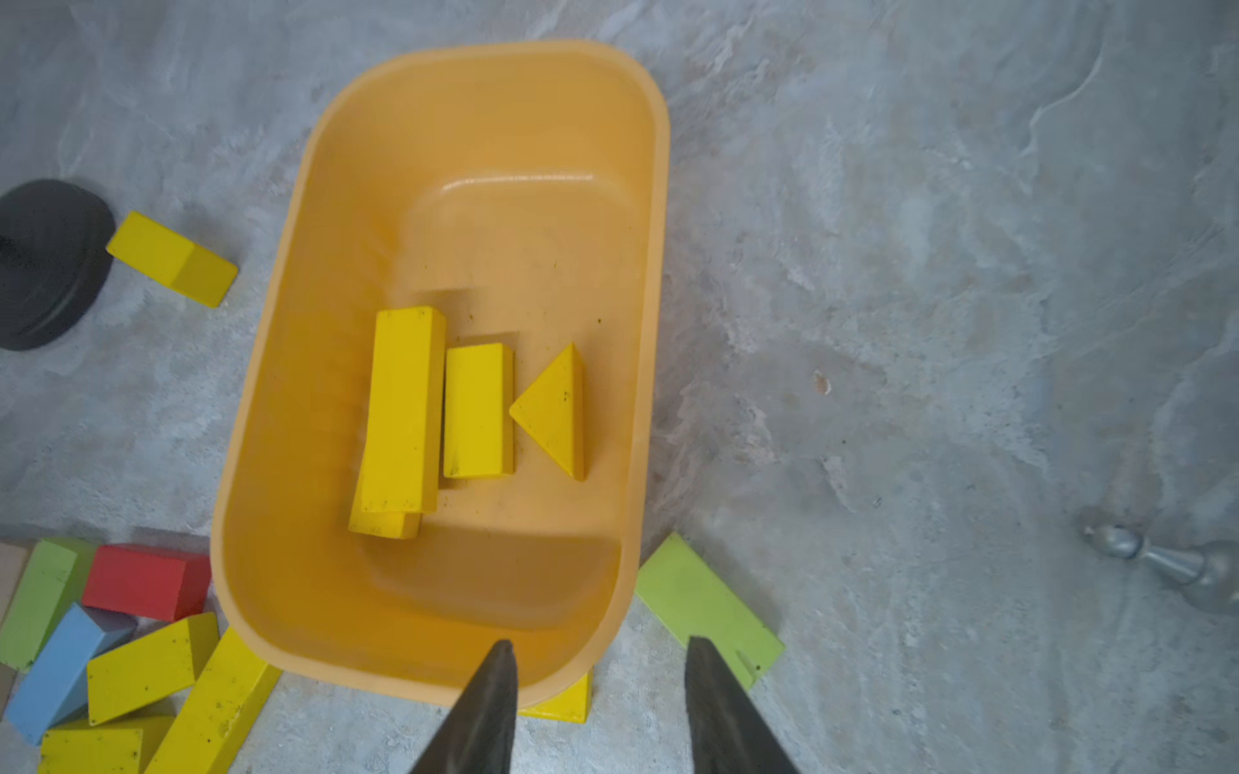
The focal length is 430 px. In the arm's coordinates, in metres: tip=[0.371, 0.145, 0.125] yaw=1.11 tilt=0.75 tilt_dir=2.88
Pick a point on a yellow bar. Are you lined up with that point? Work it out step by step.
Yellow bar: at (479, 366)
Where the gripper would land, going straight down: (629, 620)
Gap right in the picture ≈ -0.078 m
Gap up in the picture ≈ 0.098 m
Picture right, in the arm's axes = (cos(yaw), sin(yaw)) = (cos(1.11), sin(1.11)) = (0.445, 0.896)
Picture up, in the arm's axes = (-sin(yaw), cos(yaw)) = (-0.896, 0.445)
Move = gap right * picture right + gap up * picture up = -0.078 * (0.445, 0.896) + 0.098 * (-0.896, 0.445) = (-0.123, -0.026) m
Goal = tip + move = (0.371, 0.145) + (-0.123, -0.026) = (0.248, 0.119) m
Length of the move = sqrt((-0.123)^2 + (-0.026)^2) = 0.126 m
Lined up (within 0.02 m)? 0.126 >= 0.02, so no
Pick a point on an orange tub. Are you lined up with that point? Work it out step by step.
Orange tub: at (479, 197)
Where the gripper would land, going straight down: (629, 620)
Gap right in the picture ≈ -0.091 m
Gap up in the picture ≈ 0.198 m
Picture right, in the arm's axes = (cos(yaw), sin(yaw)) = (cos(1.11), sin(1.11)) = (0.445, 0.896)
Picture up, in the arm's axes = (-sin(yaw), cos(yaw)) = (-0.896, 0.445)
Move = gap right * picture right + gap up * picture up = -0.091 * (0.445, 0.896) + 0.198 * (-0.896, 0.445) = (-0.218, 0.007) m
Goal = tip + move = (0.371, 0.145) + (-0.218, 0.007) = (0.153, 0.152) m
Length of the move = sqrt((-0.218)^2 + 0.007^2) = 0.218 m
Lined up (within 0.02 m)? 0.218 >= 0.02, so no
